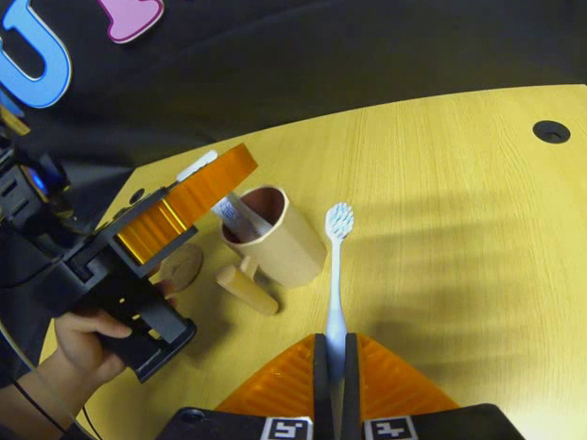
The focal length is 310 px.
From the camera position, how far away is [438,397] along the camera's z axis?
0.073m

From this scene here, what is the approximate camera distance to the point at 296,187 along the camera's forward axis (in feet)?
1.426

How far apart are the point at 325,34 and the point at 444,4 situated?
0.172 m

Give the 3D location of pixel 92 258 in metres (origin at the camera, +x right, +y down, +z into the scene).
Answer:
(-0.129, 0.029, 0.162)

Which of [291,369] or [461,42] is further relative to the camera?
[461,42]

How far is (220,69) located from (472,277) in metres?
0.472

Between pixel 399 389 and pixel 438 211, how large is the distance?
0.261 meters

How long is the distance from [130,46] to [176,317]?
1.495 feet

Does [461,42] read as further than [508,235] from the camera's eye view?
Yes

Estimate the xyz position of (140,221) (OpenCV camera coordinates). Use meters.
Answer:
(-0.095, 0.002, 0.172)

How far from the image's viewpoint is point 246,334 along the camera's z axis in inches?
12.41

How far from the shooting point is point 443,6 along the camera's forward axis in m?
0.260

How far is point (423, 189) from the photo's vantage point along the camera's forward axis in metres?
0.326

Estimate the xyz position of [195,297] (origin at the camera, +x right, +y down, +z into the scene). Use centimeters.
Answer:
(-13.5, 12.0, 38.7)

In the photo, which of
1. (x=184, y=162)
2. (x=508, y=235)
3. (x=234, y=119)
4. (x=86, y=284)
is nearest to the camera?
(x=86, y=284)

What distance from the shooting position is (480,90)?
383 millimetres

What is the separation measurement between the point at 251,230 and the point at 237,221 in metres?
0.017

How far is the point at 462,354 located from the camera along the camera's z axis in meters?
0.201

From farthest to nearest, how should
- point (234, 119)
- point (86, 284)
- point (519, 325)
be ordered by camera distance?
point (234, 119) → point (519, 325) → point (86, 284)

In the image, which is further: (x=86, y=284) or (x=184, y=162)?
(x=184, y=162)

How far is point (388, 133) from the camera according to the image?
1.371ft

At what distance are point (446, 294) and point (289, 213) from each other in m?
0.165

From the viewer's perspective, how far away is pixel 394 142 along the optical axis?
40.0cm
